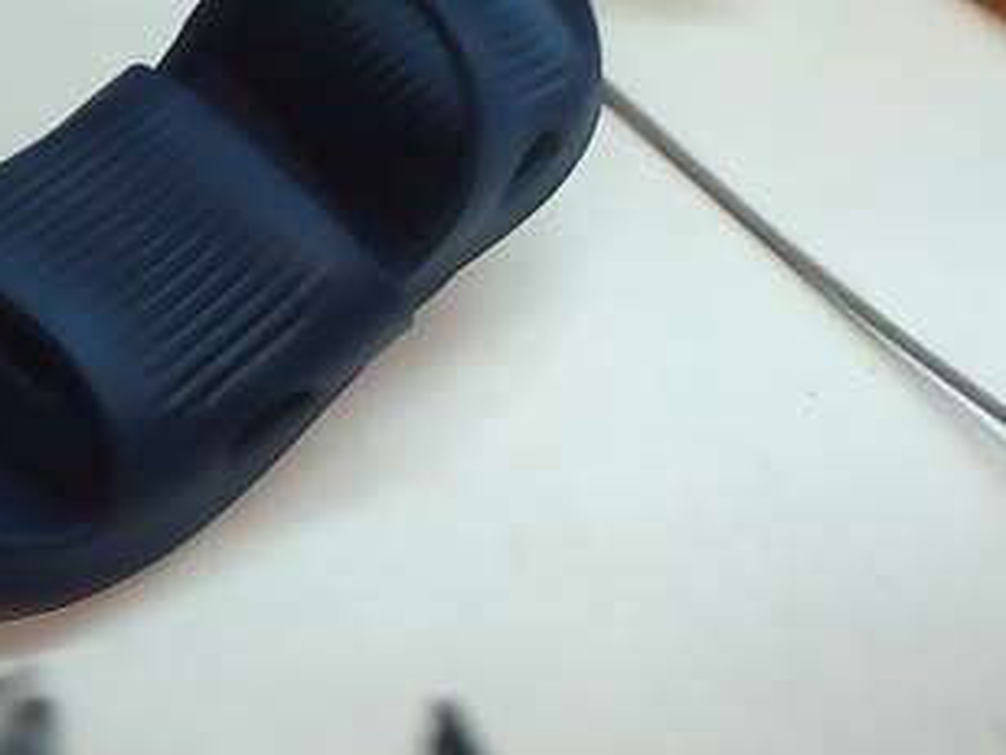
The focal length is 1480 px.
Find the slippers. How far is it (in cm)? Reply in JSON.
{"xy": [174, 240], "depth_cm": 38.8}
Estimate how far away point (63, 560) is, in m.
0.352
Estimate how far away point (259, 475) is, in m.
0.415
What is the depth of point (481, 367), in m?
0.496
